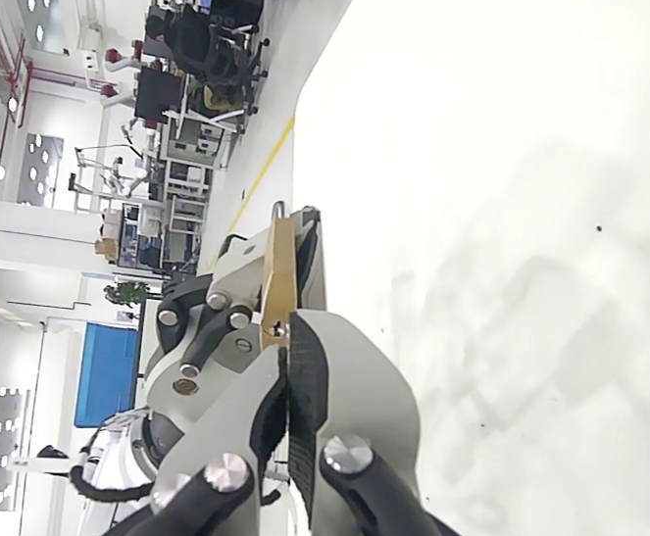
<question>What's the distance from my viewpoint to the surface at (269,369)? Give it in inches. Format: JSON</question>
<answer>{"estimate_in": 4}</answer>
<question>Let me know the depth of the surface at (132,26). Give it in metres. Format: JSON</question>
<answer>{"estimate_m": 5.56}</answer>
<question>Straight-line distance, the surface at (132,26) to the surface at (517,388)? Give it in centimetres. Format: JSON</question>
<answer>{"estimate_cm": 647}</answer>
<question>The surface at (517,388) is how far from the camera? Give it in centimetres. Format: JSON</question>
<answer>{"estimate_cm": 24}</answer>
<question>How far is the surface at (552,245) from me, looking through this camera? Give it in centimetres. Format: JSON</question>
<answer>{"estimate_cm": 24}</answer>
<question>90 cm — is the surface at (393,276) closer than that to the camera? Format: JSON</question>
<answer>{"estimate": true}</answer>
